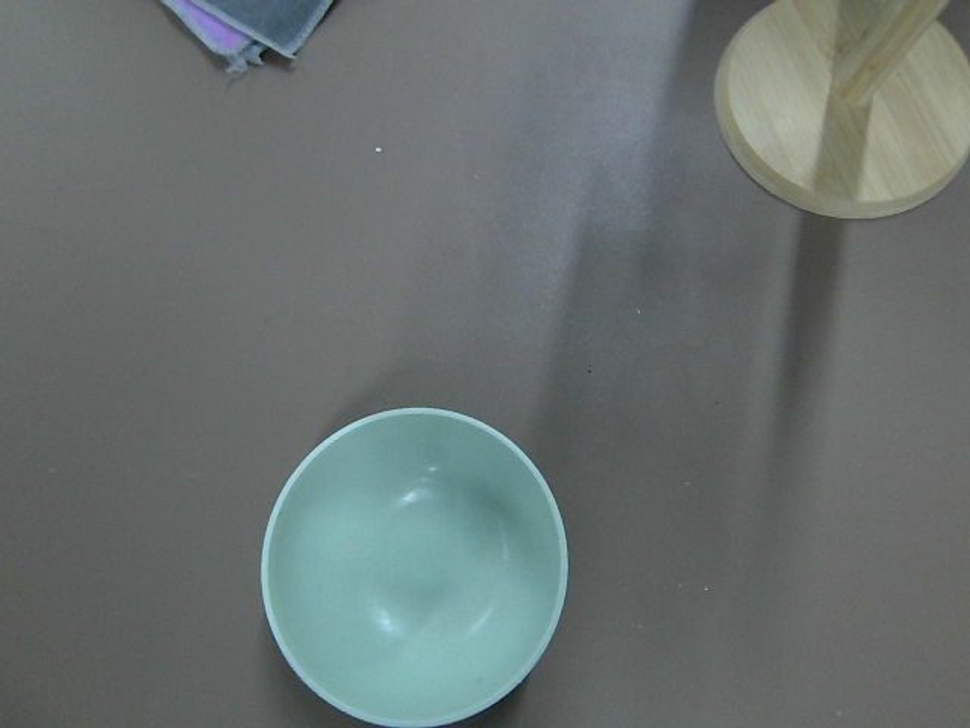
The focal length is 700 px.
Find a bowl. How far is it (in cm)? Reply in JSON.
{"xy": [416, 542], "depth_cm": 36.0}
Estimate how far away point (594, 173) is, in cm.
41.3
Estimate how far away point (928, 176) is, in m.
0.392
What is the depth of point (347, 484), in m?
0.345
